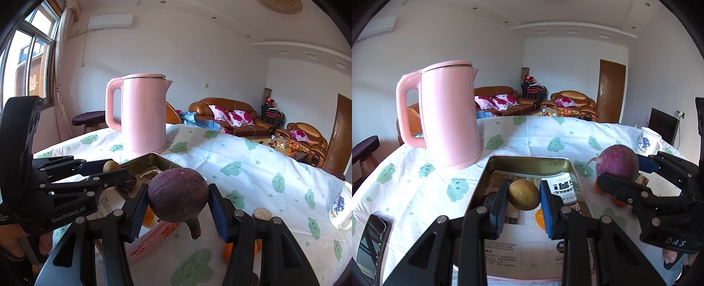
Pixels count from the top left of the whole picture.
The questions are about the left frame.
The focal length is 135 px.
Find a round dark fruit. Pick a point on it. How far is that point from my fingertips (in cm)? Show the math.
Where the fingertips would meet: at (178, 189), depth ≈ 12.9 cm
Round dark fruit: at (178, 194), depth ≈ 9.0 cm
Forward = object depth − fingertip depth = 9.0 − 12.9 = -3.9 cm
Right of the fingertips ≈ -0.1 cm
Down from the fingertips ≈ -0.7 cm
Distance = √(forward² + right² + down²) = √((-3.9)² + (-0.1)² + (-0.7)²) = 4.0 cm
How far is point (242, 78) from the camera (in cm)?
295.2
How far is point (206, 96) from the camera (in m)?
2.76
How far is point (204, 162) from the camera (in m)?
0.37
